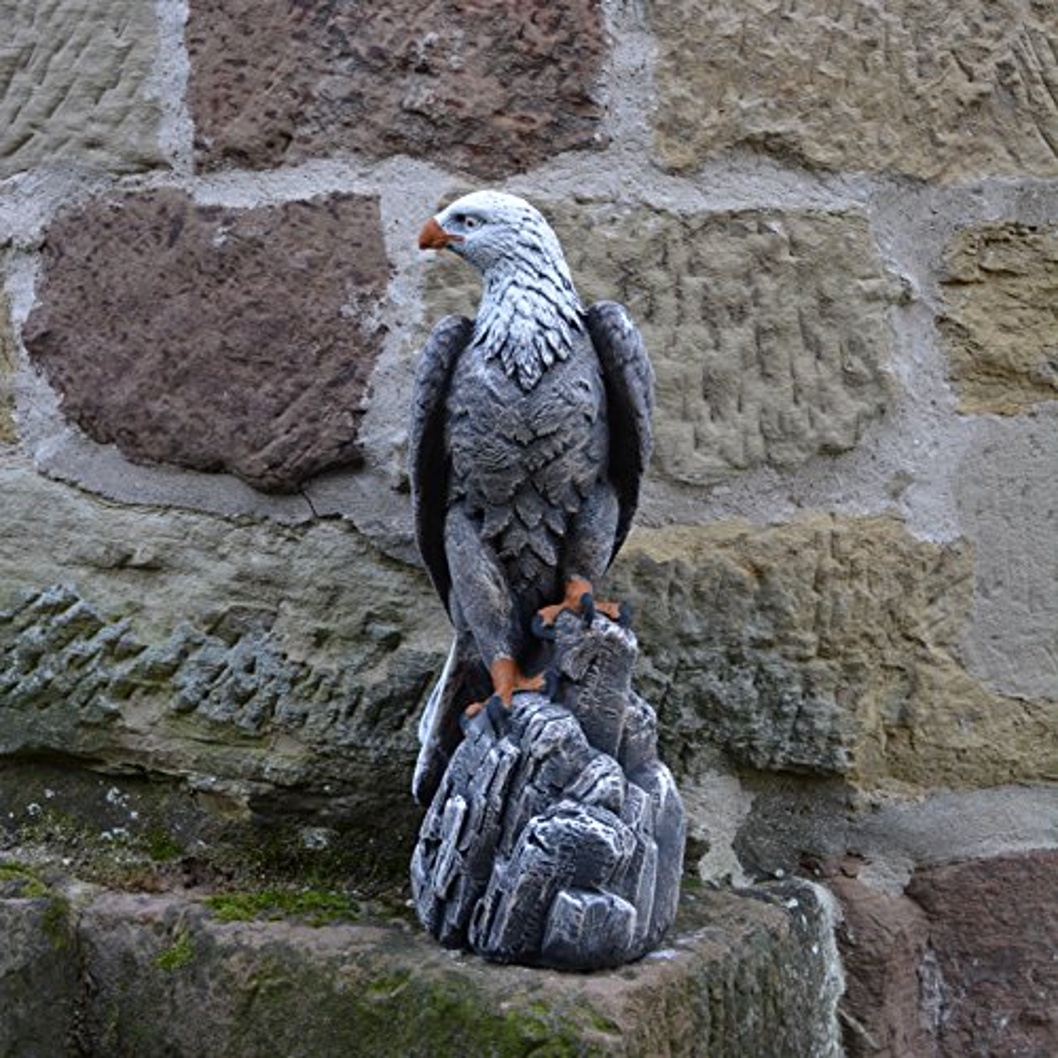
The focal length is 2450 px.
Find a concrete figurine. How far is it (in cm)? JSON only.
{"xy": [536, 616], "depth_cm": 174.0}
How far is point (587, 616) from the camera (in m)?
1.711
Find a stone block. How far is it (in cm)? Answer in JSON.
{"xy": [731, 326], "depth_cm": 195.3}
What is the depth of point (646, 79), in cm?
194.2
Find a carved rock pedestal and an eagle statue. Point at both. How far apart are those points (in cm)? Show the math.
Carved rock pedestal: at (555, 822), depth: about 164.8 cm
Eagle statue: at (519, 462), depth: about 169.6 cm
Offset across the image: about 24.4 cm
Depth offset = 169.6 - 164.8 = 4.8 cm
Straight-line distance = sqrt(offset across the image^2 + depth offset^2) = sqrt(24.4^2 + 4.8^2) = 24.9 cm
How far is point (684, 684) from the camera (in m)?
1.962
